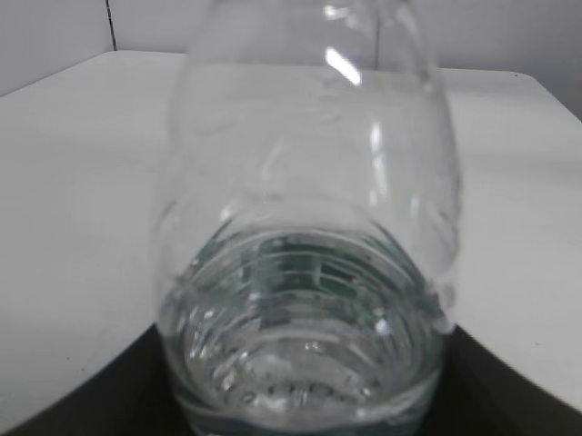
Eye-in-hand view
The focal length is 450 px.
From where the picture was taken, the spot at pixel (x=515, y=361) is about 19.7 centimetres away.
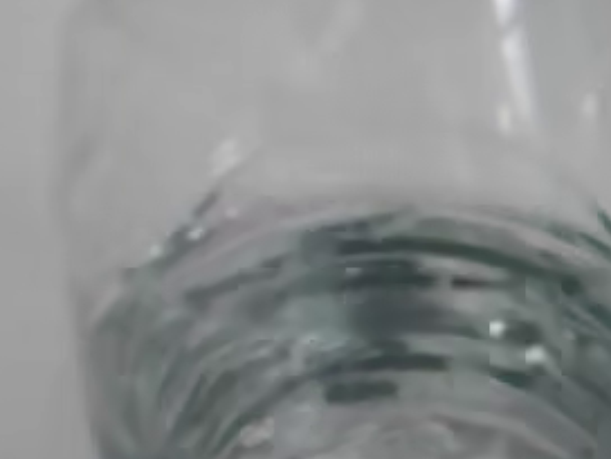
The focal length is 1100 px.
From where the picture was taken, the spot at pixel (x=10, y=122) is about 35.1 centimetres away.
